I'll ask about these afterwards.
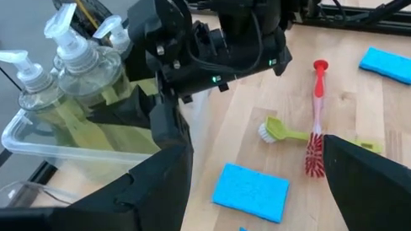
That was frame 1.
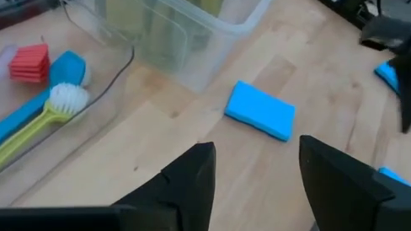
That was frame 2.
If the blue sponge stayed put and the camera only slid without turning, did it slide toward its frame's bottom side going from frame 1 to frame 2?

yes

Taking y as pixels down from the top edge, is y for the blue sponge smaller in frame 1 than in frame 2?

no

